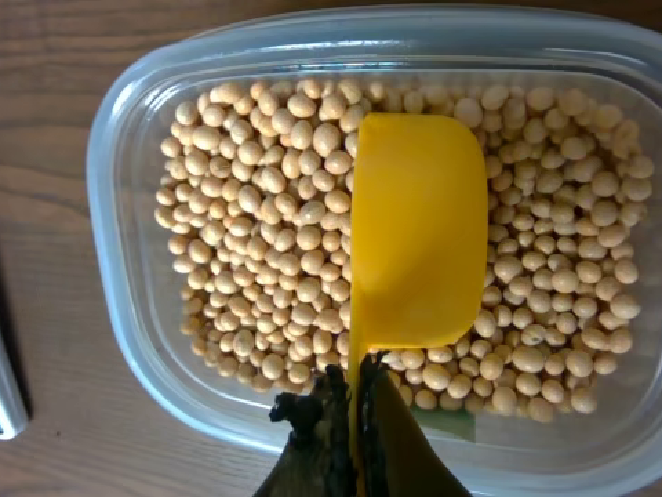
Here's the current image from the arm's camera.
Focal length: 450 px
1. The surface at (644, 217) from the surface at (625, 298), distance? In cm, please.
Straight line: 2.2 cm.
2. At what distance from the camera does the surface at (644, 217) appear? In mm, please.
It's roughly 112 mm from the lens.
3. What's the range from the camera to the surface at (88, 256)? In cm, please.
That's 23.2 cm.
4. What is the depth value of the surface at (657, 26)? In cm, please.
13.6 cm or so.
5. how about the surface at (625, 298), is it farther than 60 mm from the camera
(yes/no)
Yes.
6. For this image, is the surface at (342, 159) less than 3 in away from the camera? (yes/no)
No.
